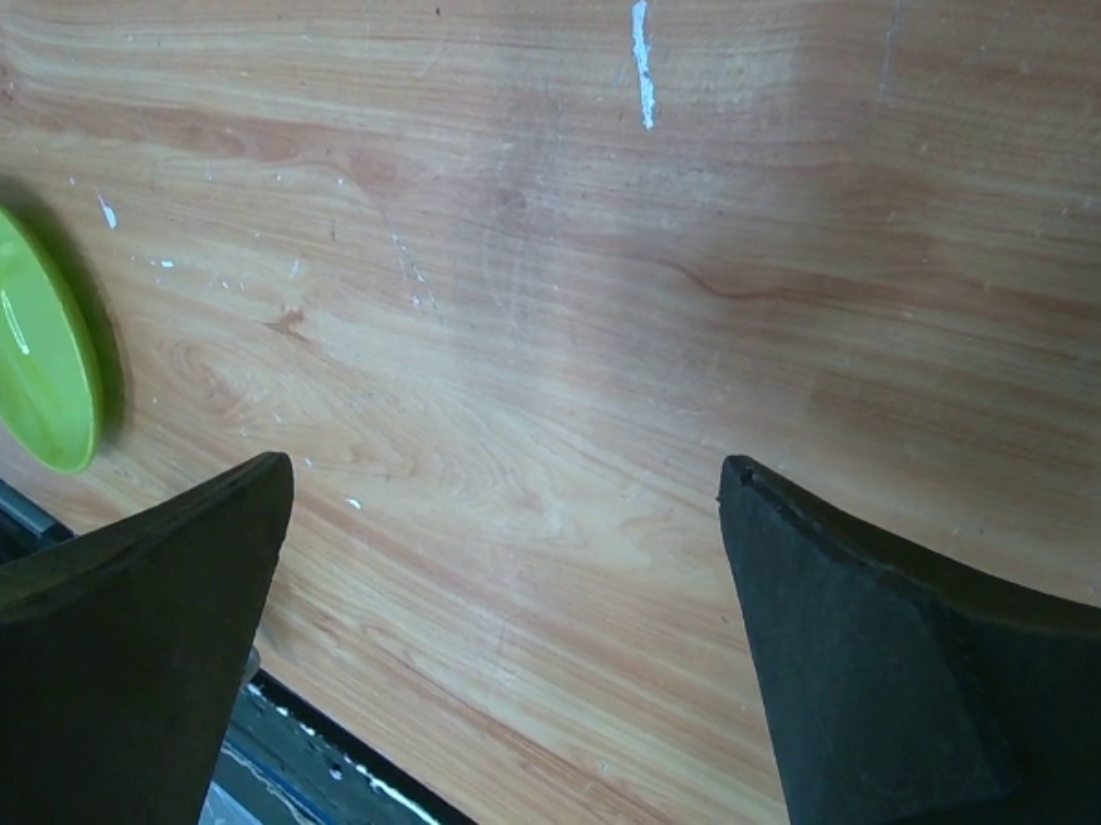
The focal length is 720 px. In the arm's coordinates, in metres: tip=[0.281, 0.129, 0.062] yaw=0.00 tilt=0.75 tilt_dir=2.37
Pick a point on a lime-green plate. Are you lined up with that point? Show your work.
Lime-green plate: pixel (17, 320)
Spot straight below the gripper: (615, 396)
Error right in the image: about -0.357 m
Error up in the image: about -0.036 m, after correcting for the viewing angle (in raw pixels, the point is above the landing spot)
Image right, in the arm's axes = (cos(yaw), sin(yaw)) = (cos(0.00), sin(0.00)) = (1.000, 0.000)
Image up, in the arm's axes = (-sin(yaw), cos(yaw)) = (0.000, 1.000)
Move = error right * image right + error up * image up = -0.357 * (1.000, 0.000) + (-0.036) * (0.000, 1.000) = (-0.357, -0.036) m
Target = tip + move = (0.281, 0.129) + (-0.357, -0.036) = (-0.076, 0.093) m
Length of the move = sqrt((-0.357)^2 + (-0.036)^2) = 0.359 m
Lined up (within 0.02 m)? 0.359 >= 0.02, so no
